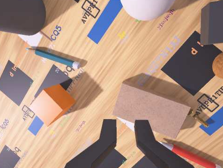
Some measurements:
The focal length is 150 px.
(1) Quick sanity check: is the marker near (193, 157) closer than 8 cm to the end effector tips?
(a) No
(b) Yes
Solution: a
(2) Quick sanity check: is the bolt closer than 6 cm to the end effector tips?
(a) Yes
(b) No
Solution: b
(3) Quick sanity check: is the pencil near (55, 58) closer than 34 cm to the end effector tips?
(a) Yes
(b) No
Solution: a
